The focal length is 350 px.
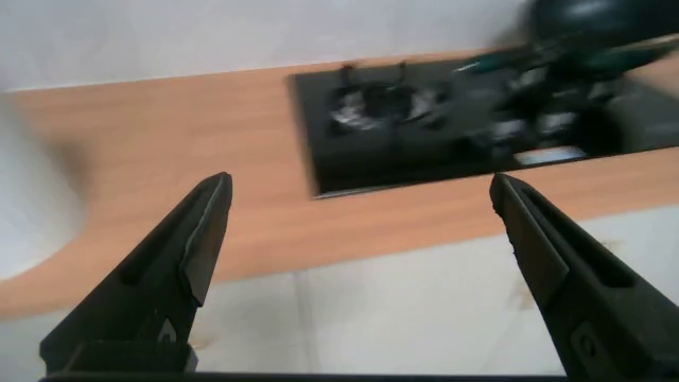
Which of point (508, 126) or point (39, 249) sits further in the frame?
point (508, 126)

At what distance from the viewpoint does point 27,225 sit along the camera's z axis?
37.7 centimetres

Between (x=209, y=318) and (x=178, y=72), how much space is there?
57.4 cm

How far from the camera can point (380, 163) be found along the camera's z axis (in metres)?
0.487

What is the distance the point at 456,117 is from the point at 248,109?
356mm

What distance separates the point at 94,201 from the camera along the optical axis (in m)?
0.446

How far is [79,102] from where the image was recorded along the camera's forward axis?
663mm

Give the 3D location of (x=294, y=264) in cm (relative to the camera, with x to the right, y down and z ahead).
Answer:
(-4.7, 8.2, 37.5)

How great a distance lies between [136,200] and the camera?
44.5cm

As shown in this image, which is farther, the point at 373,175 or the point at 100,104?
the point at 100,104

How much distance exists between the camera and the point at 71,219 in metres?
0.420

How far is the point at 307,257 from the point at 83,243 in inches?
10.15

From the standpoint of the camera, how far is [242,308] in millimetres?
453

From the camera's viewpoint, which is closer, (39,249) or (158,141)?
(39,249)

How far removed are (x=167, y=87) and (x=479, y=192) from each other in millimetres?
620

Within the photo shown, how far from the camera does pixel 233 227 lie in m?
0.402

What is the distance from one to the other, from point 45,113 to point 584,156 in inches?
35.90

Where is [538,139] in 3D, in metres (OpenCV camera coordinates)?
(0.305, -0.076, 0.524)

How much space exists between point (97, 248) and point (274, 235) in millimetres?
198

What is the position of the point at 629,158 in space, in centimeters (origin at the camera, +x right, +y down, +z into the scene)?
(41.7, -4.4, 49.0)

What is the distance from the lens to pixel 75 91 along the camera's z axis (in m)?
0.702
